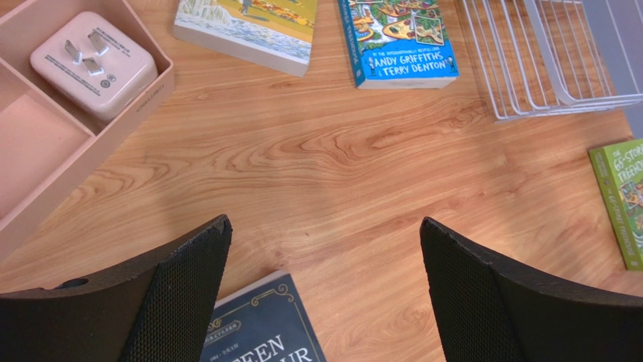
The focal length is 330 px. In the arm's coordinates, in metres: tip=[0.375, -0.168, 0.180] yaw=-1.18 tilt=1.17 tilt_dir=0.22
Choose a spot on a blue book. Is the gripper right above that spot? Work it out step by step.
Blue book: pixel (400, 51)
Spot straight below the gripper: (259, 247)
Offset right in the picture: about 0.145 m
Offset up in the picture: about 0.229 m
Picture right, in the arm's axes = (cos(yaw), sin(yaw)) = (cos(-1.18), sin(-1.18)) = (0.381, -0.925)
Picture up, in the arm's axes = (-sin(yaw), cos(yaw)) = (0.925, 0.381)
Move = offset right * picture right + offset up * picture up = 0.145 * (0.381, -0.925) + 0.229 * (0.925, 0.381) = (0.267, -0.047) m
Goal = tip + move = (0.375, -0.168) + (0.267, -0.047) = (0.642, -0.215) m
Length of the move = sqrt(0.267^2 + (-0.047)^2) = 0.271 m
Lined up (within 0.02 m)? 0.271 >= 0.02, so no
